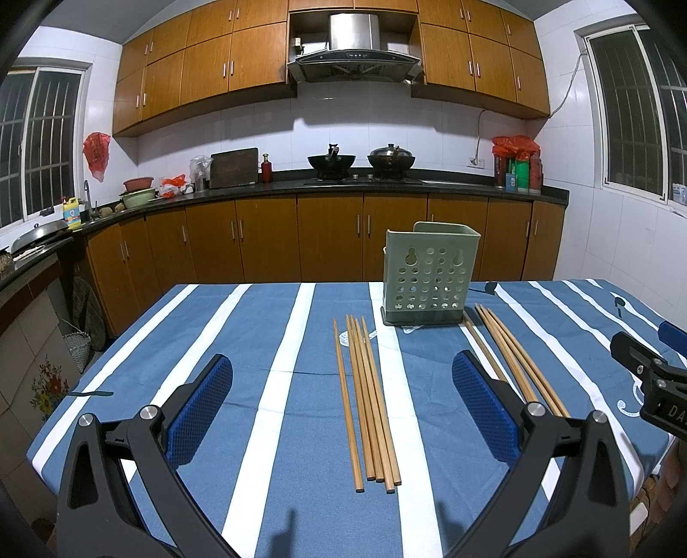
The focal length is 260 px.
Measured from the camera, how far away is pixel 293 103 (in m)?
1.698

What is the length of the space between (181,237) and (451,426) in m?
1.804

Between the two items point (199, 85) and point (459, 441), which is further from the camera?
point (199, 85)

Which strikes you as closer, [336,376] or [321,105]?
[336,376]

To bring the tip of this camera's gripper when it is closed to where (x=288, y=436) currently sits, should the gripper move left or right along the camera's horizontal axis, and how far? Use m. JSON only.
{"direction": "left", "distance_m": 0.050}

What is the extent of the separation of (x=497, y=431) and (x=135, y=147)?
2.913m

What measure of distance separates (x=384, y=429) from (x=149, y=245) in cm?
196.6

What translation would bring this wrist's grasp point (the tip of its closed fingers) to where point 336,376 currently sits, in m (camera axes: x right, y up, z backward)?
(-0.006, -0.078, -0.161)

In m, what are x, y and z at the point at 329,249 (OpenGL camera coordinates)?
(-0.077, 0.172, -1.563)

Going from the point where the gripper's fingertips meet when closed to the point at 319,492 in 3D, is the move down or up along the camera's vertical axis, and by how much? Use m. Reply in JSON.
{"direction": "down", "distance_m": 0.134}

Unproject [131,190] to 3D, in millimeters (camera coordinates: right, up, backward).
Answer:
(-1780, 741, -1615)

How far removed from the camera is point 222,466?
0.171 metres

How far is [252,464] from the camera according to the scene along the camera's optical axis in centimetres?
17.8

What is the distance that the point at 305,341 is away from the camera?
1.156ft

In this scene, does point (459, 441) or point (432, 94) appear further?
point (432, 94)

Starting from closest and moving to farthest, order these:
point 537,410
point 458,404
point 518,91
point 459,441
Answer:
point 537,410
point 459,441
point 458,404
point 518,91

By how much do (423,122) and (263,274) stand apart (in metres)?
1.645

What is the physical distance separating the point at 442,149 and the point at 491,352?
6.445 ft

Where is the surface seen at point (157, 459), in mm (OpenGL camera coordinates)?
(-50, -49, -45)

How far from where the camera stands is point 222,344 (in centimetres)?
33.8

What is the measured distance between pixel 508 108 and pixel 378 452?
238.3 centimetres

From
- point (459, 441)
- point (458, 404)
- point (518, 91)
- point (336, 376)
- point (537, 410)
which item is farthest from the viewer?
point (518, 91)

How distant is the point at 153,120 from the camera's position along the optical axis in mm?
1433

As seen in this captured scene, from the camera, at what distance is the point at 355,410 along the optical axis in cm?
24.3

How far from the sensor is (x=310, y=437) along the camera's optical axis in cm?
21.2

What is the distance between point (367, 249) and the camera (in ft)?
5.129

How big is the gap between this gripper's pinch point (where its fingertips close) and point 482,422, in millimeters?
76
